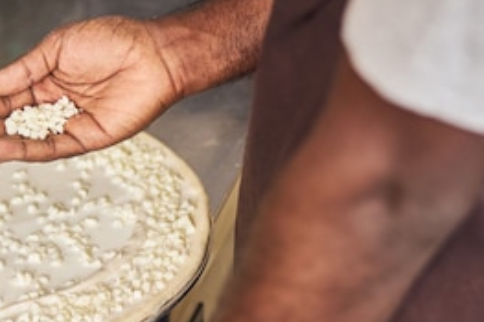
Measured in 3D, the distance from the pile of grated cheese near (x=41, y=118) to pixel (x=102, y=116) is 0.05 m.
The photo places the pile of grated cheese near (x=41, y=118) at a depth of 1.56 m.
The camera is separated from pixel (x=295, y=264) by 1.15 m.
The distance of pixel (x=184, y=70) from pixel (x=212, y=133) is about 0.13 m.
The depth of pixel (x=102, y=116) is 1.55 m.
Measured from the camera, pixel (x=212, y=133) is 1.67 m away.
The depth of pixel (x=184, y=70) is 1.55 m.
